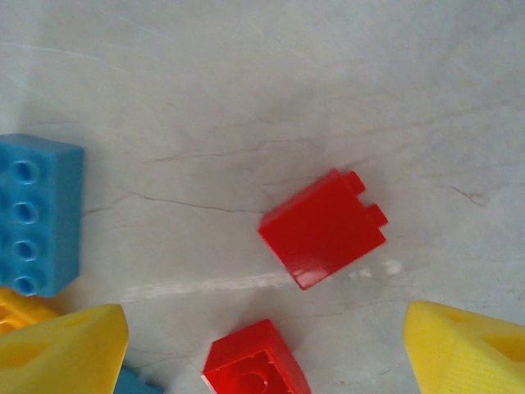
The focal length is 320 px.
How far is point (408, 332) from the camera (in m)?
0.09
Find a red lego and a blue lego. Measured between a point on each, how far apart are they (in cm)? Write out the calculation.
Red lego: at (321, 230), depth ≈ 12.1 cm
Blue lego: at (41, 170), depth ≈ 12.0 cm
Difference in the image plane ≈ 10.8 cm
Depth difference = 12.1 - 12.0 = 0.1 cm
Distance = sqrt(difference in the image plane^2 + depth difference^2) = sqrt(10.8^2 + 0.1^2) = 10.8 cm
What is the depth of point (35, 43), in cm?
12.7
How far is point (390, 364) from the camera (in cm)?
15.1
